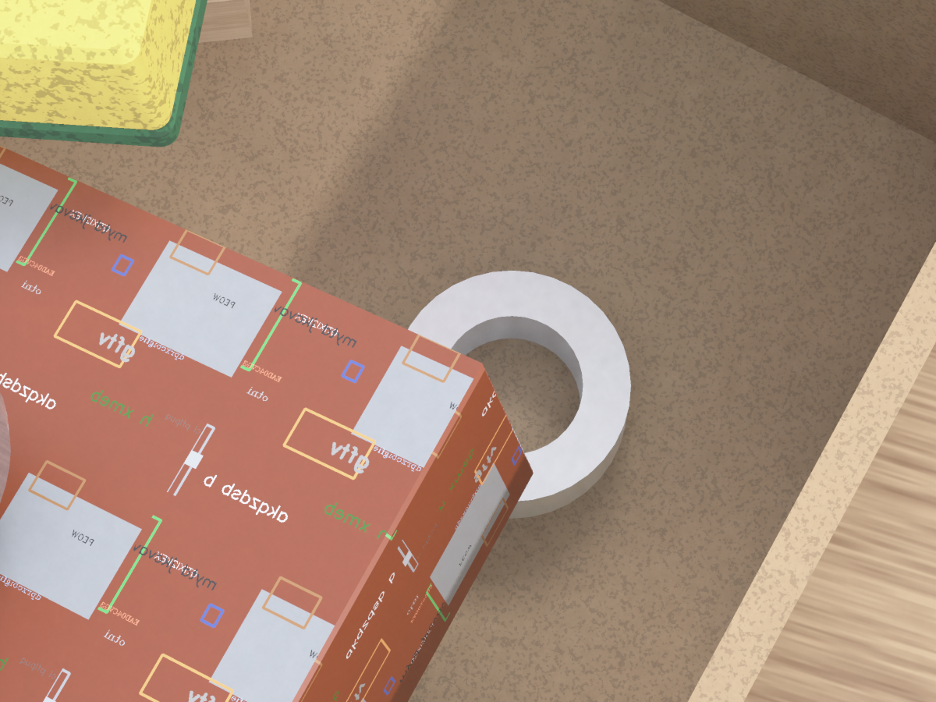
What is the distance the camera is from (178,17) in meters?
0.52

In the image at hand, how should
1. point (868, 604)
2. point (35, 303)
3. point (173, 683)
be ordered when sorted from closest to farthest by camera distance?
point (173, 683)
point (35, 303)
point (868, 604)

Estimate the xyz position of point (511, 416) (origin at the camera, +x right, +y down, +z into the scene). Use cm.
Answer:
(1.0, 1.5, 60.9)

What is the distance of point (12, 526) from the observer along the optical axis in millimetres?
497

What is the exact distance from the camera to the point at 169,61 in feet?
1.69

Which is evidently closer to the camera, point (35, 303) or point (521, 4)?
point (35, 303)

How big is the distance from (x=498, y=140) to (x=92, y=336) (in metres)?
0.15

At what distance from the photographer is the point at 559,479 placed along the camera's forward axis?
58.5cm

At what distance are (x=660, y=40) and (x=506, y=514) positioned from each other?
147 mm

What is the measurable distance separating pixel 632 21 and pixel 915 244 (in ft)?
0.28

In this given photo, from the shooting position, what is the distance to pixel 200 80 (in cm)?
63.1

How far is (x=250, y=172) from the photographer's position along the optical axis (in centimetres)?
62.5

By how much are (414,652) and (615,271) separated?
13.1cm

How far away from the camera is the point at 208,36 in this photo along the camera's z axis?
24.80 inches

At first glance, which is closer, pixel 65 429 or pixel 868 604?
pixel 65 429

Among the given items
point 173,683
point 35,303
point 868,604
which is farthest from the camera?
point 868,604

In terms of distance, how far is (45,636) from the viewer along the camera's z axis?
0.49m

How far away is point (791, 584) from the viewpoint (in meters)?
0.48

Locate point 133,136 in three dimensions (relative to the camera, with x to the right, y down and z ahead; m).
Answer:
(-0.066, -0.042, 0.523)

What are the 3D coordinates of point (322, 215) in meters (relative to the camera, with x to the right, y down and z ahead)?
(-0.034, -0.032, 0.622)

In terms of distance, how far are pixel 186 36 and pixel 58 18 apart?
3.4cm

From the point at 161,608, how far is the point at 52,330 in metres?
0.06

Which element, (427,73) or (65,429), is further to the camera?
(427,73)
